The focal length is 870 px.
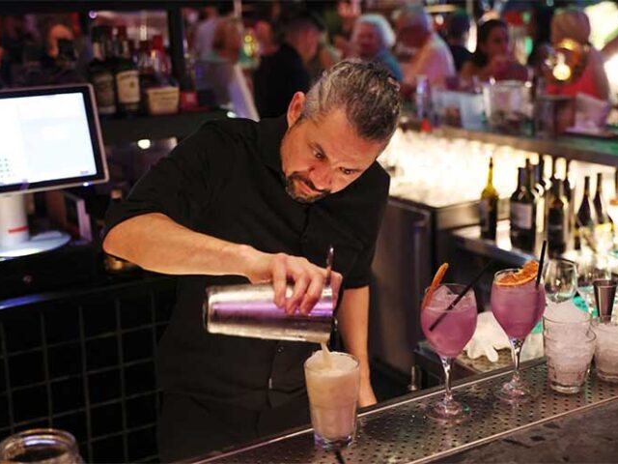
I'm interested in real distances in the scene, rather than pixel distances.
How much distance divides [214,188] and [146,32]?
8124 mm

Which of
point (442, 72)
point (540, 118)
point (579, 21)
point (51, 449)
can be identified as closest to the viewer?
point (51, 449)

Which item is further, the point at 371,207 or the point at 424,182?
the point at 424,182

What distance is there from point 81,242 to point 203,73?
1.70 metres

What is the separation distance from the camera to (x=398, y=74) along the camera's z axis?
7.12 m

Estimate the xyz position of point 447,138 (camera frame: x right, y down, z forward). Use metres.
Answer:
(0.79, -0.53, 4.97)

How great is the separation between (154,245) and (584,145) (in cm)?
273

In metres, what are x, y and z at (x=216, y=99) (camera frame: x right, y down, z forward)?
(-0.50, -0.72, 4.71)

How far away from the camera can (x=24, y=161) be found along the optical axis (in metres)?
3.32

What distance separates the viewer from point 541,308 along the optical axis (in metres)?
1.85

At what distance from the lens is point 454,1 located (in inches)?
504

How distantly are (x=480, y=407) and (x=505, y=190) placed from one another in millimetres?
3035

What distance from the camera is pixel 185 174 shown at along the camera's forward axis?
6.89ft

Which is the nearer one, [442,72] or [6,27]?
[442,72]

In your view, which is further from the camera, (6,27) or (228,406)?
(6,27)

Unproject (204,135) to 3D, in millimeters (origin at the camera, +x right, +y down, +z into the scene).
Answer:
(-263, -241, 2189)

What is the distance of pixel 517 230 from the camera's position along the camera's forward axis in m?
4.05

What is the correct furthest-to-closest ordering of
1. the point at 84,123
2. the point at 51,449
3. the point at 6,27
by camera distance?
the point at 6,27, the point at 84,123, the point at 51,449

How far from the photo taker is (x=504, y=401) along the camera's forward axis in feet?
5.70

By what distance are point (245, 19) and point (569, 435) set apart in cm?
1113

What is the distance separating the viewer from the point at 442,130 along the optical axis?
4.96m

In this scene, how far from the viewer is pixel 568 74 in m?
4.75

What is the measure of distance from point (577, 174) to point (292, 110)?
2.50 m
